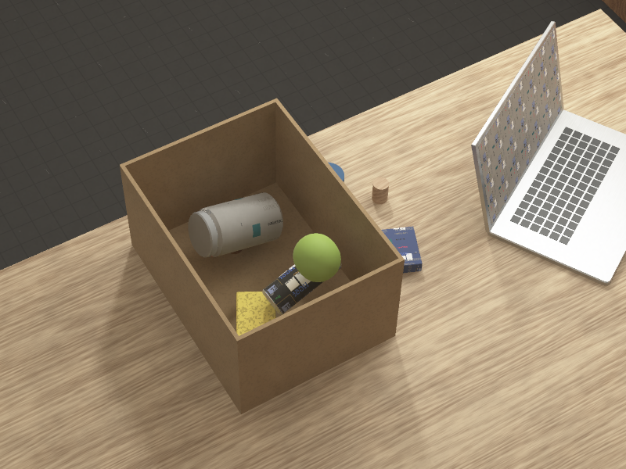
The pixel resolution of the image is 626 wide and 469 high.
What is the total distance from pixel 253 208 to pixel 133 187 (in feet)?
0.73

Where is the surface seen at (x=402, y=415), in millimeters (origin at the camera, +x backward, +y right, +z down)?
(-2147, 146, 295)

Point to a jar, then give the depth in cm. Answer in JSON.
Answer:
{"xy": [235, 225], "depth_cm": 223.6}

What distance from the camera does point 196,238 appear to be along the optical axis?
225.9cm

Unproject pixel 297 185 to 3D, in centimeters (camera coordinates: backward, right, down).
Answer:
(-234.1, -2.7, -8.7)

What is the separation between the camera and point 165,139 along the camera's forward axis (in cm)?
368.4

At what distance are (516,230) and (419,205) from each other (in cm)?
18.3

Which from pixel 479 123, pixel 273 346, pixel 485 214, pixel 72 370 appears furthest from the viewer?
pixel 479 123

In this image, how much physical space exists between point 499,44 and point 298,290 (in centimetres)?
196.7

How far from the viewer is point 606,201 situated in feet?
7.91

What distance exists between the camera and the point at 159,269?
2235mm

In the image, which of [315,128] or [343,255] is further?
[315,128]

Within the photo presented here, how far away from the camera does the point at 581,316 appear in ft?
7.45

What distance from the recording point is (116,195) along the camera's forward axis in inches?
140.17

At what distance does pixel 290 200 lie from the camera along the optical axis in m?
2.41

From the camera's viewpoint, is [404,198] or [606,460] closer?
[606,460]

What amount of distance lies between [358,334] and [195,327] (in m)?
0.27

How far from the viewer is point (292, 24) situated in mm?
3972
